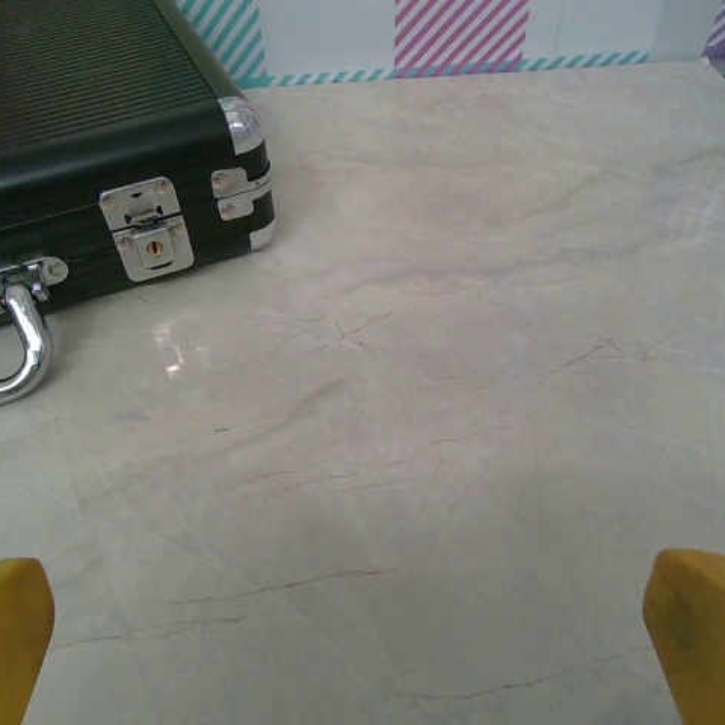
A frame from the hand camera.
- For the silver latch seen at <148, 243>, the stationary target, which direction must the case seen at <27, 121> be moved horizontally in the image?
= right
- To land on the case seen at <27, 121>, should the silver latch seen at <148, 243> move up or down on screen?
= up
